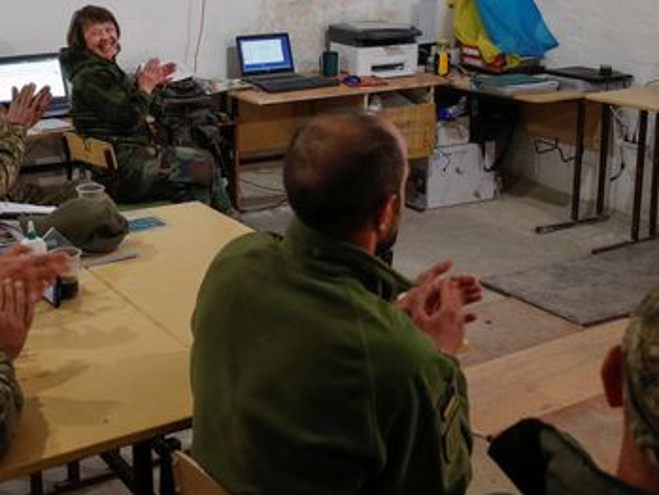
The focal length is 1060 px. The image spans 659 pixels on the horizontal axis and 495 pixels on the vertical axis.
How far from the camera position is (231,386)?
1600 millimetres

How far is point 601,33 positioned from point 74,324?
449cm

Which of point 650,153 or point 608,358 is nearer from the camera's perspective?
point 608,358

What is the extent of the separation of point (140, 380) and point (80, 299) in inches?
18.5

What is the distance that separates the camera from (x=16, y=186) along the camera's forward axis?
12.1ft

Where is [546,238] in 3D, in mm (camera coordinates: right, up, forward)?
(1150, 47, 5687)

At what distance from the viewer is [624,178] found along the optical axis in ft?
19.9

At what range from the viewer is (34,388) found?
200cm

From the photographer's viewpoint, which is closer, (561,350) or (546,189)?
(561,350)

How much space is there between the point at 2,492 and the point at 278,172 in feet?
11.9

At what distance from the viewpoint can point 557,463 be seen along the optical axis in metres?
1.03

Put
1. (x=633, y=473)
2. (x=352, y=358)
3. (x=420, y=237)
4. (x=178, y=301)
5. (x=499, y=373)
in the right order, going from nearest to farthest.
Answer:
(x=633, y=473), (x=352, y=358), (x=178, y=301), (x=499, y=373), (x=420, y=237)

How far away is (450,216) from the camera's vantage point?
6103 mm

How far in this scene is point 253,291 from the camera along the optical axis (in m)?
1.59

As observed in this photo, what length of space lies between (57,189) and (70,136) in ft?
1.65

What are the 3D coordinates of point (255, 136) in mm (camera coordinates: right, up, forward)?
(-420, 628, 5976)

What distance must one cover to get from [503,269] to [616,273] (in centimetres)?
53

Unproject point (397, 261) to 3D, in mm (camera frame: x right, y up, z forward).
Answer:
(333, -69, 5246)

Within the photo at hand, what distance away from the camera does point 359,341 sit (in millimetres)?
1495

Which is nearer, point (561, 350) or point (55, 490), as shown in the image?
point (55, 490)

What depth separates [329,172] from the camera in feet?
5.34

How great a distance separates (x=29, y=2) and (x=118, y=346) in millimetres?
3524

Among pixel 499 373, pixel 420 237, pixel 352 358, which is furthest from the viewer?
pixel 420 237
